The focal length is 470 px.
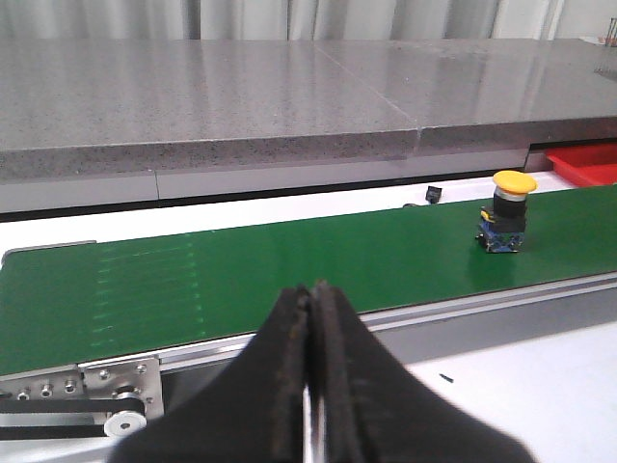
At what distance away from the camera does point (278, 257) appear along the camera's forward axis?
1.458 ft

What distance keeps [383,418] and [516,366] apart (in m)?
0.43

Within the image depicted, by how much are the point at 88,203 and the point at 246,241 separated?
0.28 meters

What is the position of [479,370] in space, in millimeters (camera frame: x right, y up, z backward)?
(153, -145, -429)

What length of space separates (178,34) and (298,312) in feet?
3.74

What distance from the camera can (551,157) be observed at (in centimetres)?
79.2

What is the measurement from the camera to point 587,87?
37.14 inches

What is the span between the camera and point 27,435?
0.32 metres

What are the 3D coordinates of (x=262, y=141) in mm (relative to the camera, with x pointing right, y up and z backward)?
(-62, 92, -629)

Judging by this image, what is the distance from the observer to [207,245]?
0.45 metres

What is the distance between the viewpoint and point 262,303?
38.8 cm

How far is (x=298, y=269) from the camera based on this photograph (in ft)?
1.41

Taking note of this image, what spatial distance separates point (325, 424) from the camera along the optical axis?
0.08 metres

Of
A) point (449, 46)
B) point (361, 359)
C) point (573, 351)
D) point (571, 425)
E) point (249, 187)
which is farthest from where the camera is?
point (449, 46)

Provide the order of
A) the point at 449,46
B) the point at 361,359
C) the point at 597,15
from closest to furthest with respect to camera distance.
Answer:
the point at 361,359 → the point at 449,46 → the point at 597,15

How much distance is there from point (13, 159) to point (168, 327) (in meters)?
0.34

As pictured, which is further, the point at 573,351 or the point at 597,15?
the point at 597,15

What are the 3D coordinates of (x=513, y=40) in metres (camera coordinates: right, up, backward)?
(0.579, 0.480, -1.354)

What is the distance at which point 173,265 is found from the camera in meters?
0.43

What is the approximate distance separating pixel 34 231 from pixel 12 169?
0.256ft

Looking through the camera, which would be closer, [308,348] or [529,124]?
[308,348]

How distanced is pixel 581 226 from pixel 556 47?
0.99 m
